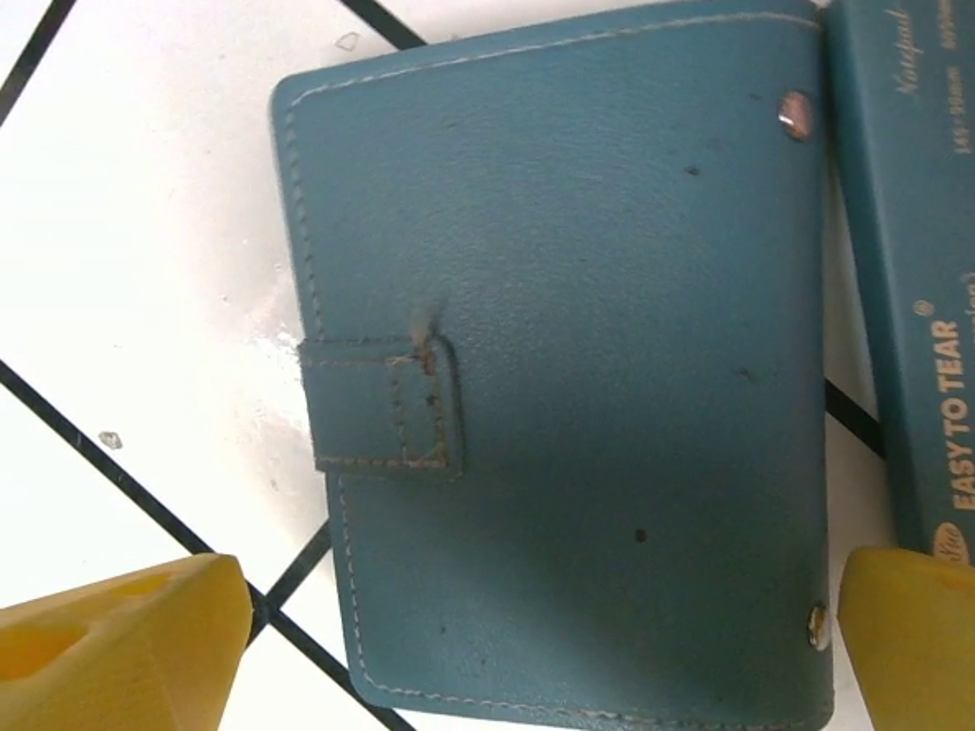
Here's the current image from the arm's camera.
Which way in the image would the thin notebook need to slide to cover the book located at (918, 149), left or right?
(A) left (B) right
B
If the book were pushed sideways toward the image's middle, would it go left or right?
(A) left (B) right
A
